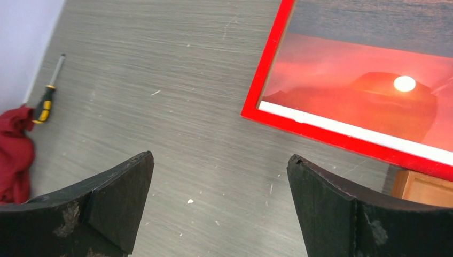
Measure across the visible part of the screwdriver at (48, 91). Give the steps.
True span ≈ 20.0 cm
Edge pixels: (38, 123), (61, 54)
Span in pixels = √((61 − 38)² + (123 − 54)²) = 73 px
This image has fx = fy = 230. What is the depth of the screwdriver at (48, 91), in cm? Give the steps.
Distance = focal length × true span ÷ span in pixels = 230 × 20.0 ÷ 73 = 63.0 cm
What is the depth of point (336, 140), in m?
0.352
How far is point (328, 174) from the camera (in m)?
0.105
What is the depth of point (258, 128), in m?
0.411
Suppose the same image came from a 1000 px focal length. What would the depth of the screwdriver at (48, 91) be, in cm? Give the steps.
Distance = focal length × true span ÷ span in pixels = 1000 × 20.0 ÷ 73 = 274.0 cm
